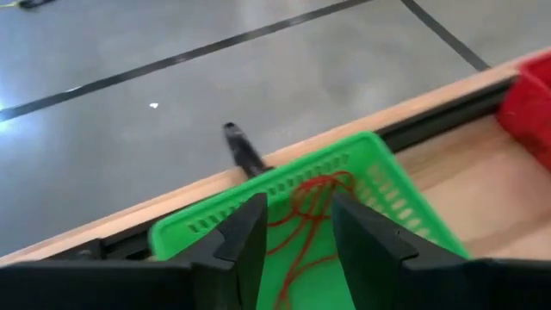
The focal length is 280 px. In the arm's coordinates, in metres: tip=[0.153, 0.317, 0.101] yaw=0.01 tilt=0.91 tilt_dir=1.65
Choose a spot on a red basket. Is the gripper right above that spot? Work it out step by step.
Red basket: pixel (525, 112)
Spot straight below the gripper: (306, 262)
Offset right in the picture ~ 0.174 m
Offset up in the picture ~ 0.100 m
Picture right, in the arm's axes = (cos(yaw), sin(yaw)) = (cos(0.01), sin(0.01)) = (1.000, 0.010)
Picture up, in the arm's axes = (-sin(yaw), cos(yaw)) = (-0.010, 1.000)
Move = offset right * picture right + offset up * picture up = 0.174 * (1.000, 0.010) + 0.100 * (-0.010, 1.000) = (0.173, 0.102) m
Goal = tip + move = (0.153, 0.317) + (0.173, 0.102) = (0.326, 0.419) m
Length of the move = sqrt(0.173**2 + 0.102**2) = 0.201 m
Lined up (within 0.02 m)? 0.201 >= 0.02, so no
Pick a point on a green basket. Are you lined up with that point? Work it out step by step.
Green basket: pixel (358, 155)
Spot straight below the gripper: (306, 262)
Offset right in the picture ~ 0.039 m
Offset up in the picture ~ 0.059 m
Picture right, in the arm's axes = (cos(yaw), sin(yaw)) = (cos(0.01), sin(0.01)) = (1.000, 0.010)
Picture up, in the arm's axes = (-sin(yaw), cos(yaw)) = (-0.010, 1.000)
Move = offset right * picture right + offset up * picture up = 0.039 * (1.000, 0.010) + 0.059 * (-0.010, 1.000) = (0.038, 0.059) m
Goal = tip + move = (0.153, 0.317) + (0.038, 0.059) = (0.191, 0.376) m
Length of the move = sqrt(0.038**2 + 0.059**2) = 0.070 m
Lined up (within 0.02 m)? 0.070 >= 0.02, so no
